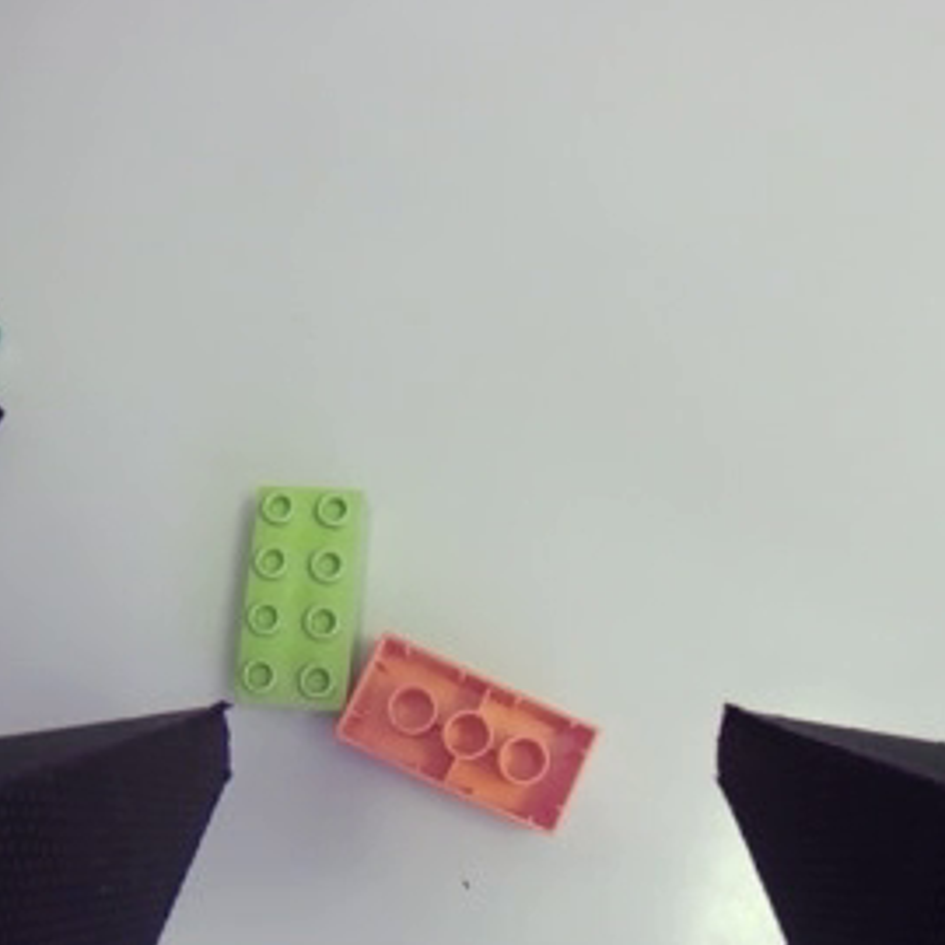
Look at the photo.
If you swept your gaze across the photo from one side edge to the other, which edge, right or left, should you start from to reach the green brick at column 309, row 526 as early as possible?
Answer:
left
Would the green brick at column 309, row 526 be on the right or left hand side of a person facing the camera head-on?
Answer:
right
